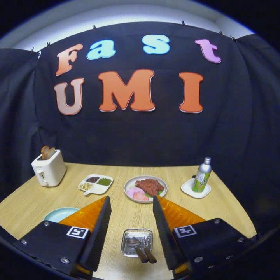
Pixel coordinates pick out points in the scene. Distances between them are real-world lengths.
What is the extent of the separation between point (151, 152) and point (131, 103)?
400mm

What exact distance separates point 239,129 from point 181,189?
0.684 m

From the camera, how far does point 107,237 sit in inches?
11.24

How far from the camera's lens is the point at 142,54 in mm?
658

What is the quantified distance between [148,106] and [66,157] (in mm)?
821

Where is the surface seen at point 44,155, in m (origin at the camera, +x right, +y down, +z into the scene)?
(-0.525, 0.094, 0.552)

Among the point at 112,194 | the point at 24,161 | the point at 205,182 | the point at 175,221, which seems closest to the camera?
the point at 175,221

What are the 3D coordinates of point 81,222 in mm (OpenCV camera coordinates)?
(-46, 75, 73)

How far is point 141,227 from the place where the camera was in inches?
13.30

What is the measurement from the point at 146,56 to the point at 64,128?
0.853m

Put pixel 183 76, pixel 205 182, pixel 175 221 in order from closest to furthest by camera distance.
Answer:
1. pixel 175 221
2. pixel 205 182
3. pixel 183 76

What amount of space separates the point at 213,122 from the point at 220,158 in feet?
1.020

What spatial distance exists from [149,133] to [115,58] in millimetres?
635

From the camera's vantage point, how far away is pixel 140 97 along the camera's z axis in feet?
2.468

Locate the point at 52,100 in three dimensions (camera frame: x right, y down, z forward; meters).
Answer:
(-0.710, -0.388, 0.819)

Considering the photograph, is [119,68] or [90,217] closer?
[90,217]

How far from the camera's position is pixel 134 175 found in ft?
2.385

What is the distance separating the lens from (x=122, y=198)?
51.1 cm

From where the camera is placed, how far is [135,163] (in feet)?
2.925

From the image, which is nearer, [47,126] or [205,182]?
[205,182]

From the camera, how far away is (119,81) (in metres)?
0.731

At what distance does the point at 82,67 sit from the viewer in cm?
71.7

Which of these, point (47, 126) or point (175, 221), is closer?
point (175, 221)
